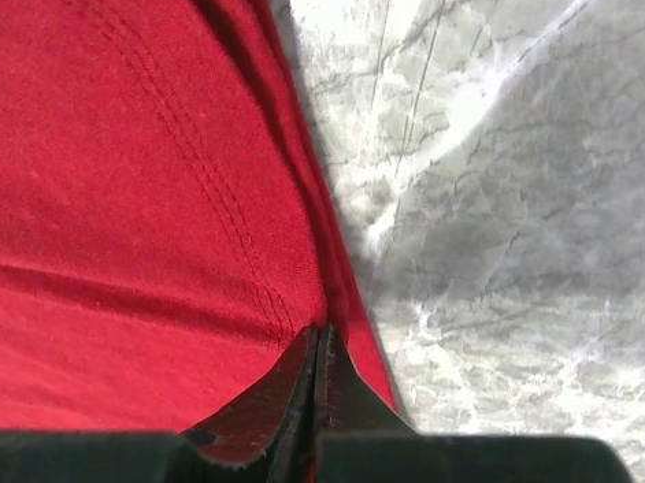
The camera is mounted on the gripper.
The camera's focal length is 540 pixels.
Prompt: So how far away from us is pixel (460, 283) in this picture (cm)? Leave out the unit.
Response: 14.0

Prompt: Distance of pixel (337, 52) from the lens (cm)? Leave out the unit.
Response: 10.3

Prompt: Depth reading at pixel (584, 115) (cm)? Leave out the unit.
Response: 9.8

